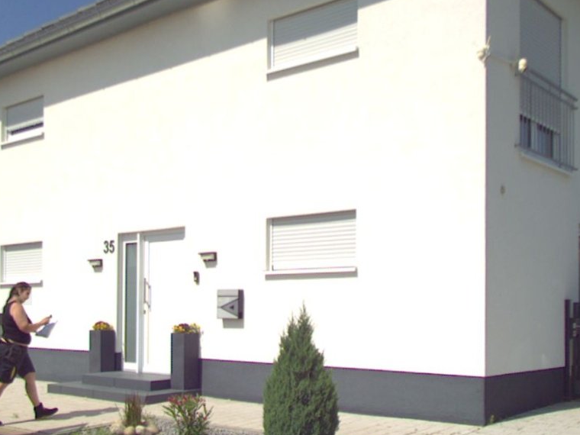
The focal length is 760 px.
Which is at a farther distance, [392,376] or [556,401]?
[556,401]

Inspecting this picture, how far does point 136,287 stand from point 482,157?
6.18 metres

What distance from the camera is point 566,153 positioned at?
1063 cm

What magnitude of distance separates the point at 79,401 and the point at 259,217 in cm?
363

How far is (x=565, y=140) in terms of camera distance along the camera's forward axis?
10.7 metres

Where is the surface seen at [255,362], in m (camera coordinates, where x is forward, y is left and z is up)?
(10.22, 0.49, -1.92)

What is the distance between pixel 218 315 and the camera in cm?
1068

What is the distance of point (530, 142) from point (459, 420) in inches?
142

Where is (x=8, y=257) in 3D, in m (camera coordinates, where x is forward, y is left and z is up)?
(14.31, 5.47, -0.75)

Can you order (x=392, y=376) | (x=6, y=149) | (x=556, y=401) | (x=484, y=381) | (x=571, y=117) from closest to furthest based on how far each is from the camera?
(x=484, y=381)
(x=392, y=376)
(x=556, y=401)
(x=571, y=117)
(x=6, y=149)

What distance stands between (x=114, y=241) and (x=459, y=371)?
6.22m

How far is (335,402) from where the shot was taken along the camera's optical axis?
6.69 metres

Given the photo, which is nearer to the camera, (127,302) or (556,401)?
(556,401)

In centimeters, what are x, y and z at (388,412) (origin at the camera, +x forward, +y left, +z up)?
(888, -115, -222)

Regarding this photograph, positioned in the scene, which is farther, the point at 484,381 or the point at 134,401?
the point at 134,401

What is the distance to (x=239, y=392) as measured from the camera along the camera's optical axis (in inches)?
407

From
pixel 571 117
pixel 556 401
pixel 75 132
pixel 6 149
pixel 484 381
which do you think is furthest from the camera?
pixel 6 149

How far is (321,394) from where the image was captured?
6671mm

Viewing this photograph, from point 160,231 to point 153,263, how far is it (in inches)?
20.6

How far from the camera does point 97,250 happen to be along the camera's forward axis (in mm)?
12496

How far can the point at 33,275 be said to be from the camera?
45.1 ft

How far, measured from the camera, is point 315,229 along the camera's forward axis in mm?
9924

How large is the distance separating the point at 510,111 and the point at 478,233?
1.51 metres
